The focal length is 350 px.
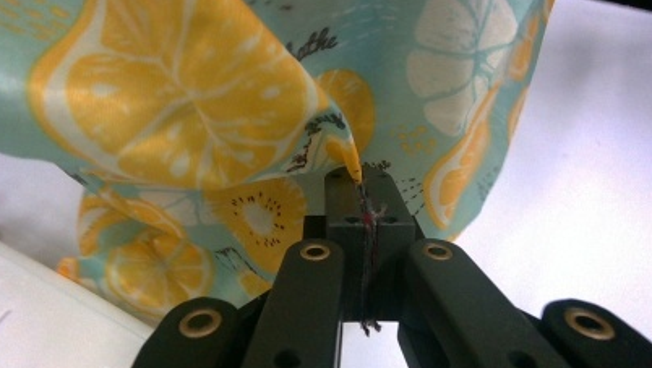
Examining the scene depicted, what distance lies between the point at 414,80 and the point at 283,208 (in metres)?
0.067

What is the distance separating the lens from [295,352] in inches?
1.95

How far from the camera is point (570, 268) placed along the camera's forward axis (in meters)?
0.181

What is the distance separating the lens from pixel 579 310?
6.0 centimetres

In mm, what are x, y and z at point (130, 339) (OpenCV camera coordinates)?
(-93, 74, 166)

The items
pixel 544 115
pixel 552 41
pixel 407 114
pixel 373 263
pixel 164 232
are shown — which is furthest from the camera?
pixel 552 41

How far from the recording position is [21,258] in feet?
0.609

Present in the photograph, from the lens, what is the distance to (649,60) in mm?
254

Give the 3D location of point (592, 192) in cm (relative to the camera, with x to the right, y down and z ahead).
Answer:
(15.4, 0.5, 20.3)

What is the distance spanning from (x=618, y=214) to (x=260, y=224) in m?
0.197

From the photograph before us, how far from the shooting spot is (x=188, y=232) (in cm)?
15.5

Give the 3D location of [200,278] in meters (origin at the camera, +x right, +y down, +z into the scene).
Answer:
(-0.059, 0.044, 0.163)

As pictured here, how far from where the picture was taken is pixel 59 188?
212 millimetres

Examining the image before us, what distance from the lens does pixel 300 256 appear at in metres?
0.071

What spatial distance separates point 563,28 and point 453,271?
29.5 centimetres

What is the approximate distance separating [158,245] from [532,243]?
190mm

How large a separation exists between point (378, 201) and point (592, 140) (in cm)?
20.5

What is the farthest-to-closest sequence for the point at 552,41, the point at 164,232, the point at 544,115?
the point at 552,41 > the point at 544,115 > the point at 164,232

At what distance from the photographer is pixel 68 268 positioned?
0.144 meters

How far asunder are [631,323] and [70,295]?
0.904 ft

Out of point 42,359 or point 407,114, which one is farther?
point 42,359

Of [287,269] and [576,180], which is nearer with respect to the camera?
[287,269]
